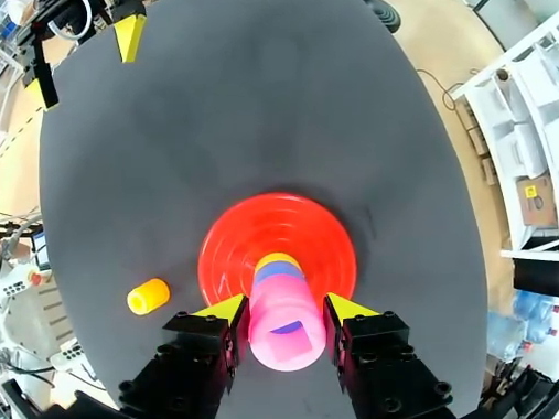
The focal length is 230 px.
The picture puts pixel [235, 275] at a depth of 22.6 cm.
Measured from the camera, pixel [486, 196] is 99.8 cm away.
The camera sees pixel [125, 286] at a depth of 24.4 cm.
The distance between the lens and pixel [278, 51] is 26.8 cm.
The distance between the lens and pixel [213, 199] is 25.4 cm.
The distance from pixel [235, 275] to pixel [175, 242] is 8.4 cm.
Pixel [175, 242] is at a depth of 25.0 cm.
